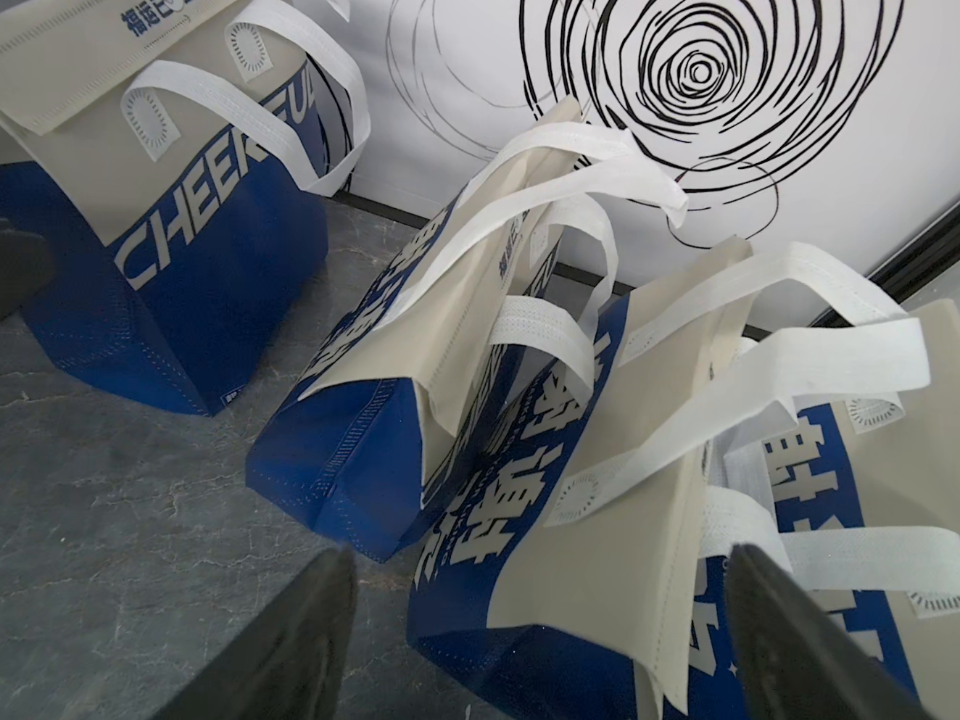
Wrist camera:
> Is the white handle at pixel 268,11 or the bag at pixel 118,110 nearer my end effector?
1: the white handle
2: the bag
2
